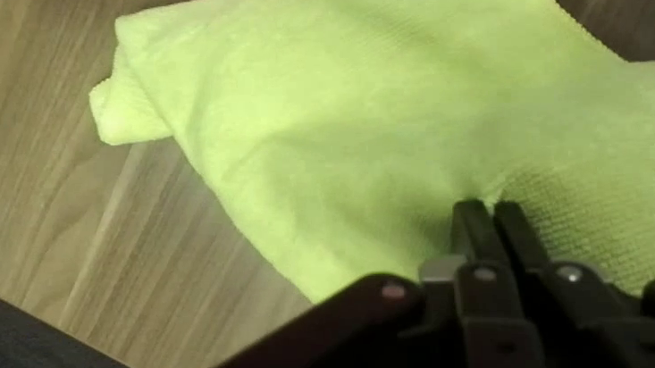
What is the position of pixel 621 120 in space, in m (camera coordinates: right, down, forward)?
(0.083, -0.018, 0.180)

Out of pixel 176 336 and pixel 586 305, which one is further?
pixel 176 336

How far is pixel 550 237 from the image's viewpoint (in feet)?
0.560

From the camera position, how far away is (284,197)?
0.203 metres

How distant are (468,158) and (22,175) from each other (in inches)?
10.73

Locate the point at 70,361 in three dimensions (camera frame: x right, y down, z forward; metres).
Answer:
(-0.463, 0.319, 1.234)

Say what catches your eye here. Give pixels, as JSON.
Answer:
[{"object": "towel", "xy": [368, 91]}]

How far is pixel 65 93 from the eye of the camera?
352 millimetres

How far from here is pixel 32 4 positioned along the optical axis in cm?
34.8

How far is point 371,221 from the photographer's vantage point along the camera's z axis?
19.0cm

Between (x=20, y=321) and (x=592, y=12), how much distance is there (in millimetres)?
1210

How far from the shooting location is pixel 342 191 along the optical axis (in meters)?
0.195

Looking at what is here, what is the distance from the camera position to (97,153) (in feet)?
1.162

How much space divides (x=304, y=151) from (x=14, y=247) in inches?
9.40

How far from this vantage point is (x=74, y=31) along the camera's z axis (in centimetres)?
34.6

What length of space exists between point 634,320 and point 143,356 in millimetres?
313

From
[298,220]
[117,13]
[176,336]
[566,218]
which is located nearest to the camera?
[566,218]

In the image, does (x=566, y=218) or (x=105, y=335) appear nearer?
(x=566, y=218)
